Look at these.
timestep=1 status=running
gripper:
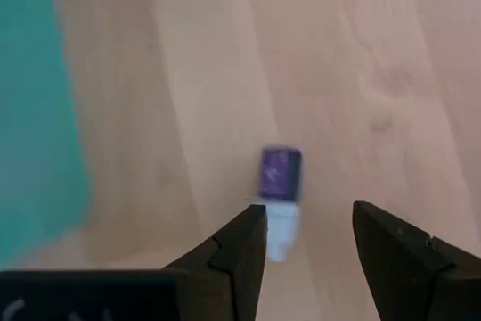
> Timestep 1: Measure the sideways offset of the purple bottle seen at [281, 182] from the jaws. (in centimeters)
Best guess: 1.2 centimetres left.
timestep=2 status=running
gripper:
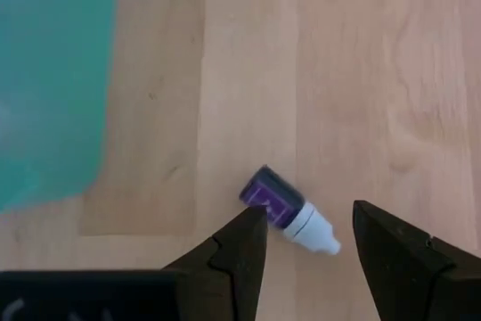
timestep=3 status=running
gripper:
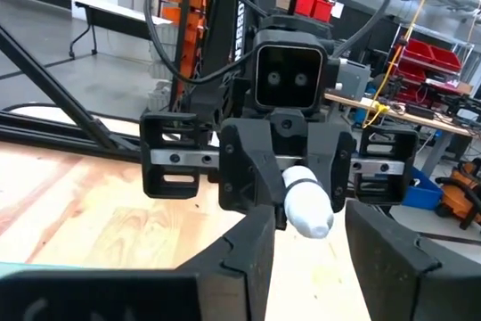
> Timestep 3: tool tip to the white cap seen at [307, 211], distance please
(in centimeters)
0.7 centimetres, roughly.
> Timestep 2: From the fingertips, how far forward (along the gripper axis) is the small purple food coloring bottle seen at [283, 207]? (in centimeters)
The small purple food coloring bottle seen at [283, 207]: 1.3 centimetres.
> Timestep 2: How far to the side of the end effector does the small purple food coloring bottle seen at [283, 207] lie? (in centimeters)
About 1.1 centimetres left, I think.
